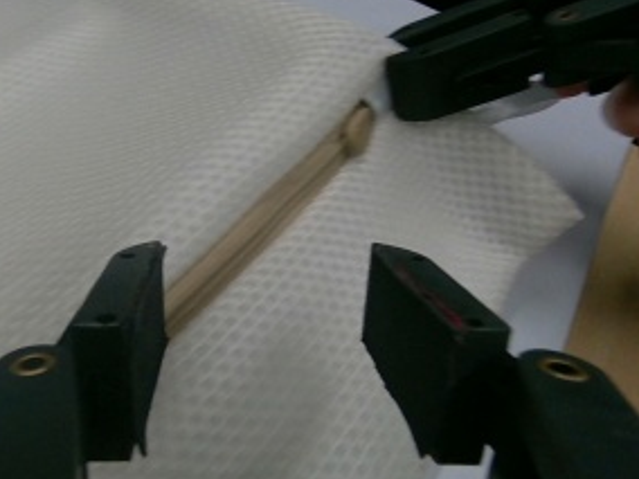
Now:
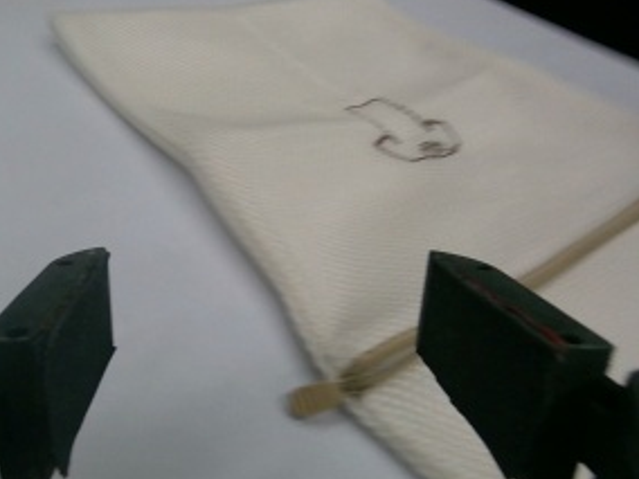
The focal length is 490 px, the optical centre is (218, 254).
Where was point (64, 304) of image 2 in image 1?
on the gripper
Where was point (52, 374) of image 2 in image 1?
on the gripper
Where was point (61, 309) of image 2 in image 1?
on the gripper
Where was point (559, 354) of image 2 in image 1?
on the gripper
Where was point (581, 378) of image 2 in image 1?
on the gripper
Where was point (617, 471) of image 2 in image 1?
on the gripper
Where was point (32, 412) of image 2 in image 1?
on the gripper
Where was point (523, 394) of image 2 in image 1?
on the gripper
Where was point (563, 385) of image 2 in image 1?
on the gripper
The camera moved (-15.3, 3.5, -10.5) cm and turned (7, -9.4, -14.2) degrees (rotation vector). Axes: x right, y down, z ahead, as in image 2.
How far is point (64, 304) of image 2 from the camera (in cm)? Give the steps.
Match in image 1: it moves with the camera, so can't triangulate
Depth ≈ 7.7 cm
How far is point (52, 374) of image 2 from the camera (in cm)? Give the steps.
Match in image 1: it moves with the camera, so can't triangulate
Depth ≈ 7.0 cm
